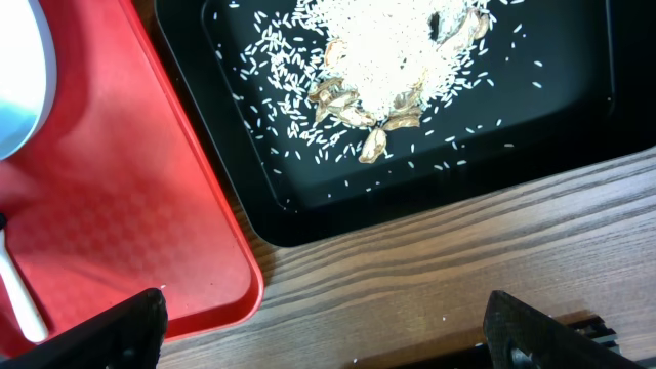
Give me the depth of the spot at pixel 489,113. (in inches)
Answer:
Approximately 9.0 inches.
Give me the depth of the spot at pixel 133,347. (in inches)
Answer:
Approximately 3.1 inches.
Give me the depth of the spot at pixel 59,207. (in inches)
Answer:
Approximately 11.1 inches.
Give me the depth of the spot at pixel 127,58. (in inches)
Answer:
Approximately 9.3 inches.
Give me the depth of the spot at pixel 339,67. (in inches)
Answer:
Approximately 8.8 inches.
